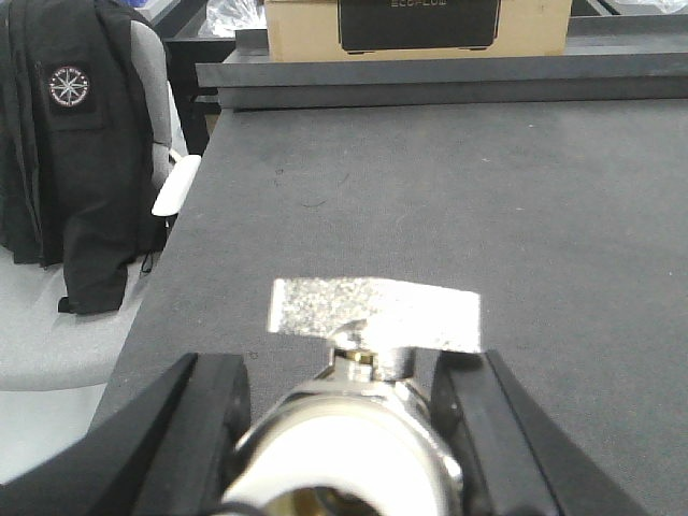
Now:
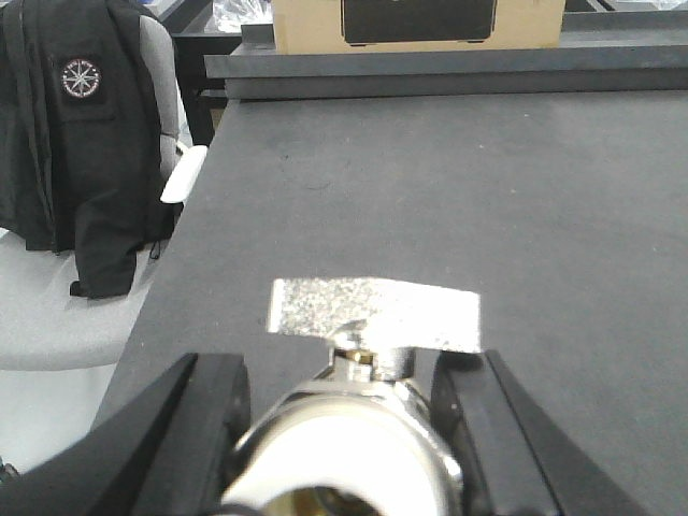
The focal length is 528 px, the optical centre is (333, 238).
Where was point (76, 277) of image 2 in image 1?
[65, 293]
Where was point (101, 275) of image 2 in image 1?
[91, 290]
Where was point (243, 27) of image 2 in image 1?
[237, 32]
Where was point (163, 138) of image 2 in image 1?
[156, 146]
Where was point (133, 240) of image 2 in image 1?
[124, 253]
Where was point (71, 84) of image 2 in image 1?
[59, 92]
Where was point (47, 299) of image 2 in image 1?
[35, 315]
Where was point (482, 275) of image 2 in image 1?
[488, 302]
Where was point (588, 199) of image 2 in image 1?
[598, 218]
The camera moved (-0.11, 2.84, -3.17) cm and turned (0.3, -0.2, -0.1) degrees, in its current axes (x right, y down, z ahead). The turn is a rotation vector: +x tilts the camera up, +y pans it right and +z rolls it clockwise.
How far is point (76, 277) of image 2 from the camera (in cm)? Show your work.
Match in image 1: (65, 293)
Lens distortion: small
Without the rotation = (65, 293) rotated by (-0.3, 0.2, 0.1) degrees = (67, 295)
Parallax in y = 295 - 277 = 18 px
Pixels from centre = 295 - 238 = 57 px
Depth = (focal length * move down - pixels from centre * move ahead) / parallax = (528 * 2.84 - 57 * (-3.17)) / 18 = (1499.52 - (-180.69)) / 18 = 1680.21 / 18 = 93.3 cm
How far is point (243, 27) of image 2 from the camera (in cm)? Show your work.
Match in image 1: (237, 32)
Lens distortion: small
Without the rotation = (237, 32) rotated by (-0.3, 0.2, 0.1) degrees = (239, 35)
Parallax in y = 35 - 27 = 8 px, too small to triangulate
Depth ≈ 99.9 cm
